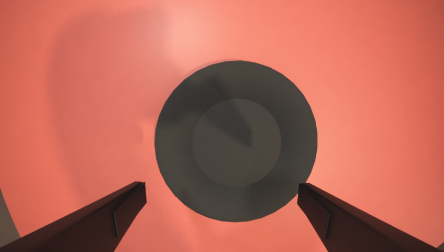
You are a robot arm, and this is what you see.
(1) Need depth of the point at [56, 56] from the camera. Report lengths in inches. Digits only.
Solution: 8.0
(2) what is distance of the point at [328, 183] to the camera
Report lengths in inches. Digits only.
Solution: 8.7
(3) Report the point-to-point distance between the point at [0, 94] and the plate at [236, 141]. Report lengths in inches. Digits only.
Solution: 12.7
